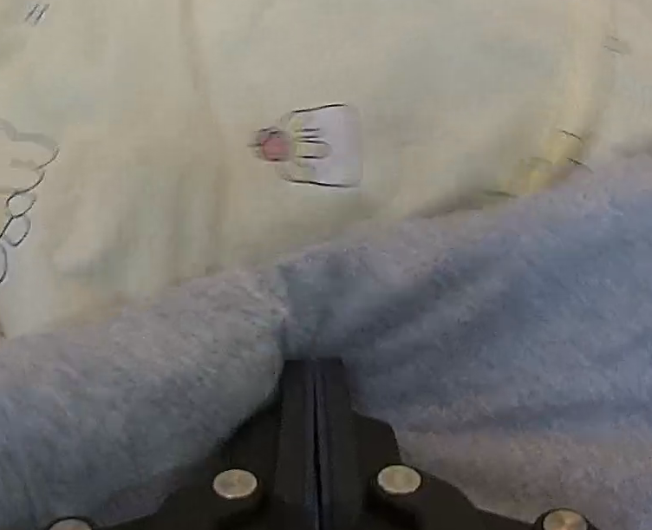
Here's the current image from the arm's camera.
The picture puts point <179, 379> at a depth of 9.2 centimetres.
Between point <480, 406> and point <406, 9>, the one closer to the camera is point <480, 406>.
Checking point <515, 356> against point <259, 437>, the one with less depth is point <259, 437>.
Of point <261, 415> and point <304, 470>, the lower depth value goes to point <304, 470>.
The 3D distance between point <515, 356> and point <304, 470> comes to 6.2 centimetres.
